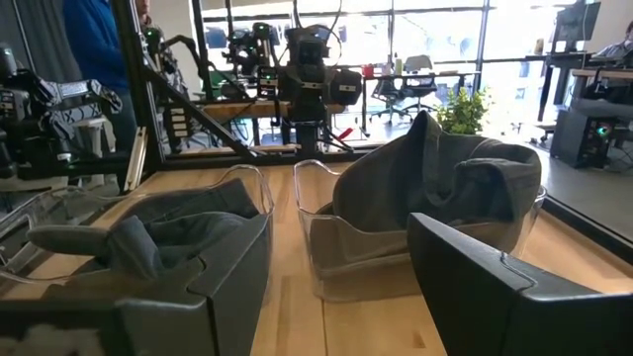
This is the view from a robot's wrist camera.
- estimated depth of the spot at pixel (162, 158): 74.5 centimetres
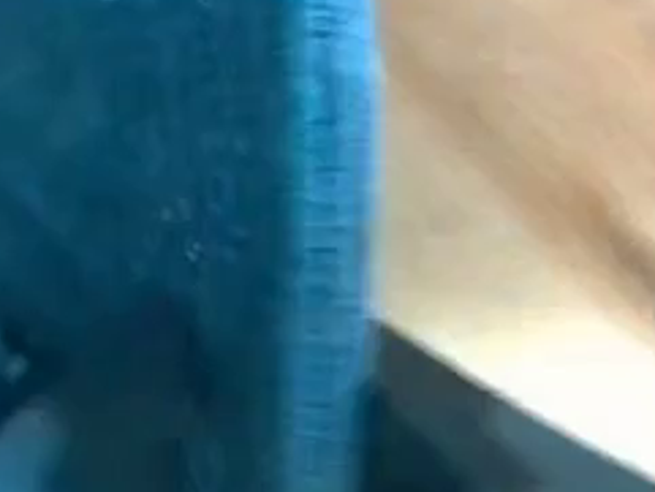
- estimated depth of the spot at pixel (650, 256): 11.2 centimetres
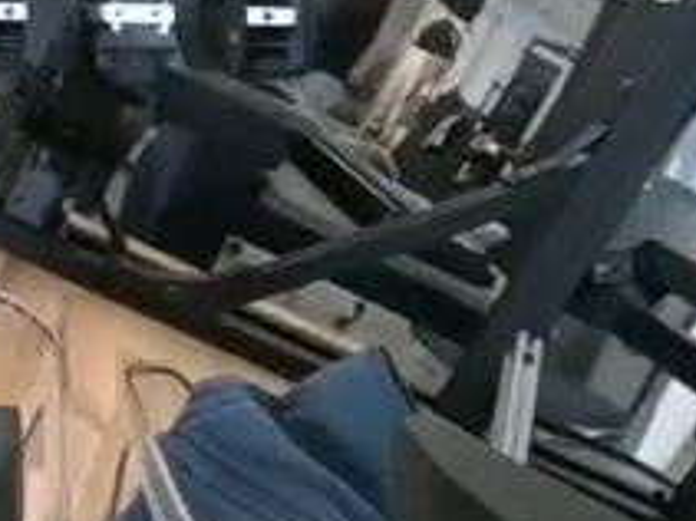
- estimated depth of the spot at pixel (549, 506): 8.8 centimetres
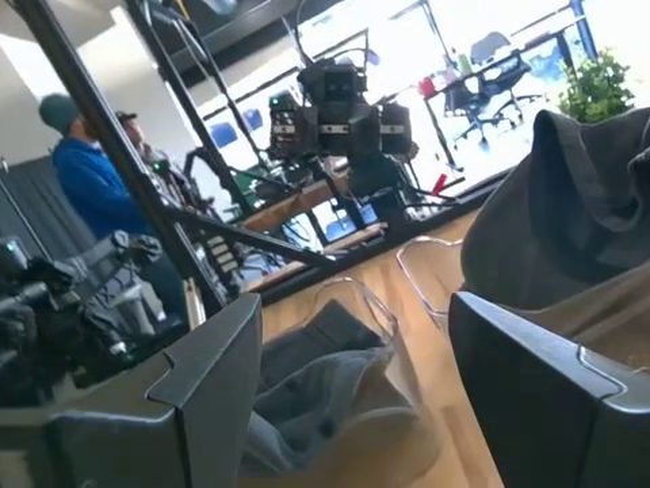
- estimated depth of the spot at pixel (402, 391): 32.3 centimetres
